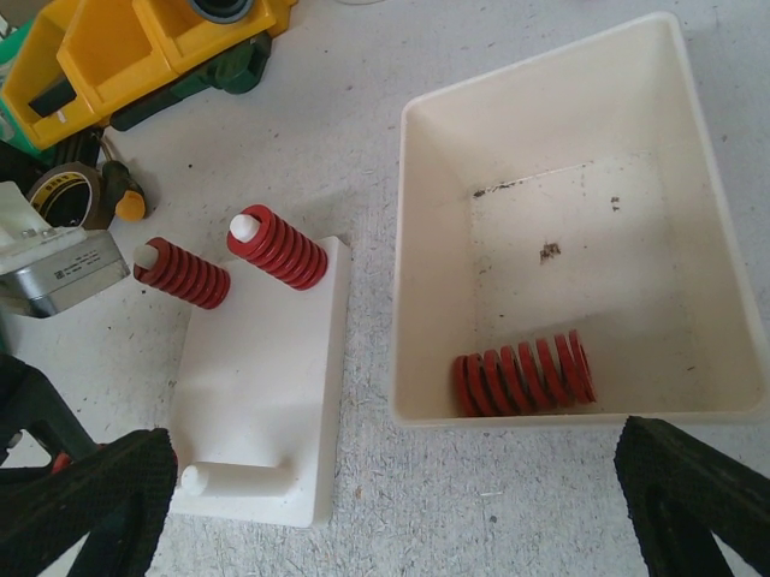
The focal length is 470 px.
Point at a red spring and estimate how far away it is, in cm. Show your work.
Location: (507, 384)
Edges: (458, 394), (588, 365)
Apparent size = √((588 − 458)² + (394 − 365)²) = 133 px
Real size ≈ 5.2 cm
Distance = focal length × real size ÷ apparent size = 470 × 5.2 ÷ 133 = 18.4 cm
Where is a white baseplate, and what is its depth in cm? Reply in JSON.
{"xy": [258, 391], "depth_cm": 27.0}
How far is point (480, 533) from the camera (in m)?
0.19
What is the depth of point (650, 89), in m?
0.19
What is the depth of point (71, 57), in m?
0.47
